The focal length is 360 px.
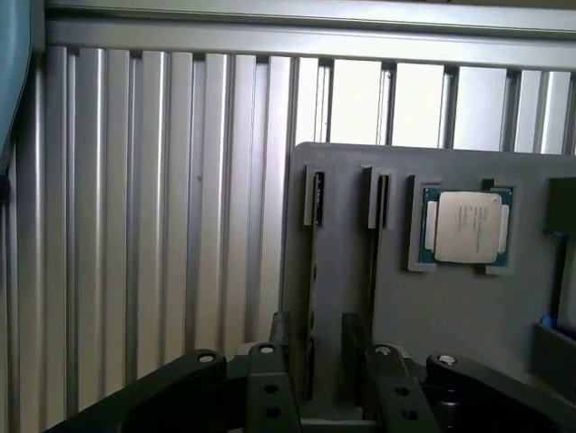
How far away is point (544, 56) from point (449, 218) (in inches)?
4.81

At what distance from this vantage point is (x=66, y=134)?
0.229 m

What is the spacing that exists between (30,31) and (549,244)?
1.063 ft

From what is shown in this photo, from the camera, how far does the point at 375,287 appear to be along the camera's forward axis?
220 mm

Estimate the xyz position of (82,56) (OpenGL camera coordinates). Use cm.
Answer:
(-13.0, 10.1, -22.5)

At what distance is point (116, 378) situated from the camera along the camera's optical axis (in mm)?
236

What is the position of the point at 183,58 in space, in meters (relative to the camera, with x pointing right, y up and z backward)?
(-0.066, 0.099, -0.225)

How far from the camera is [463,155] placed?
8.68 inches

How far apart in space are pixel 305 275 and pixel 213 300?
0.063m

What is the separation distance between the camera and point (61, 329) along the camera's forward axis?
0.235 meters

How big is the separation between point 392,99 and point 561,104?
108mm

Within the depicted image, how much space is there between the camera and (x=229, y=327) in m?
0.235

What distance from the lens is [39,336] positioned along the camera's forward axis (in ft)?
0.773

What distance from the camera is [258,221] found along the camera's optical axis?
23.2cm

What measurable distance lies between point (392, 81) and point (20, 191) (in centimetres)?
25.1

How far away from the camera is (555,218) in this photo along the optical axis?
213 millimetres

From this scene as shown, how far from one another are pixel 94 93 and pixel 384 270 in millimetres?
216

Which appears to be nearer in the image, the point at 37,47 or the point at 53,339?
the point at 37,47

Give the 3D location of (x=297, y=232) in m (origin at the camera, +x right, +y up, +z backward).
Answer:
(0.006, -0.010, -0.228)

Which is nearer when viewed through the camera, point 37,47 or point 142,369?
point 37,47
